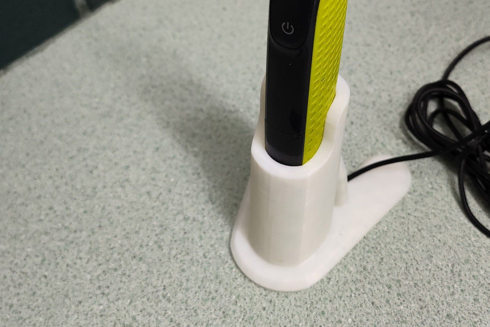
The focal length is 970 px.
Please report the distance between the lens and the stand base. I need it in cm. Format: JSON
=> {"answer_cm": 48.7}
Quick one: depth of pixel (306, 141)? I need it in cm. Format: JSON
=> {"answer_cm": 41.7}
Report the depth value at pixel (158, 2). I need it in cm. Format: JSON
=> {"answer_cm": 61.3}
depth of pixel (368, 117)
I need it in cm. Format: JSON
=> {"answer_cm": 54.2}
Distance of pixel (61, 48) from camera < 20 cm? Format: JSON
=> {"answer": false}
